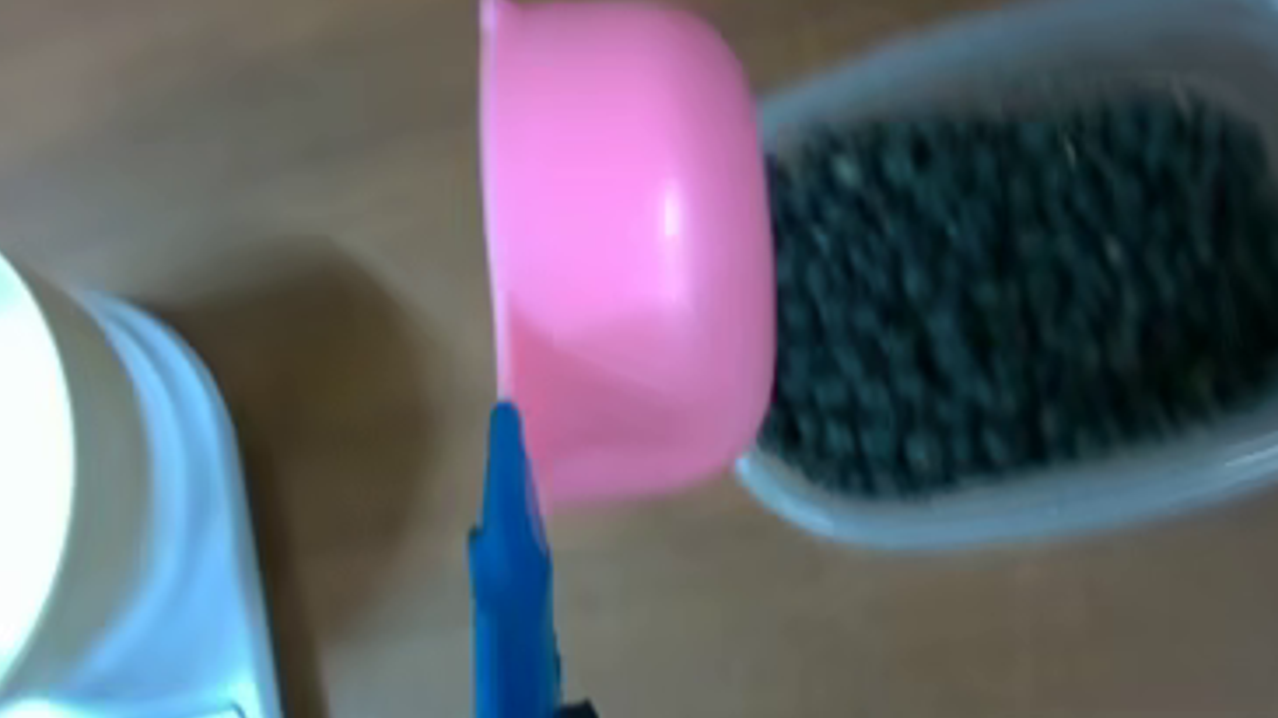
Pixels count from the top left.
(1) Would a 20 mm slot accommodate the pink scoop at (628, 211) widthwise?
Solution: No.
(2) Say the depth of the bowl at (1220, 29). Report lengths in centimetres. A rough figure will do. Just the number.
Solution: 26
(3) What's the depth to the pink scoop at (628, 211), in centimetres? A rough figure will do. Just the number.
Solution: 12
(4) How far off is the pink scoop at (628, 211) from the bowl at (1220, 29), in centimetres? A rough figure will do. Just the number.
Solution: 22
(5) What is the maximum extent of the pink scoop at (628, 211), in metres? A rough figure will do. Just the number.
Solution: 0.06
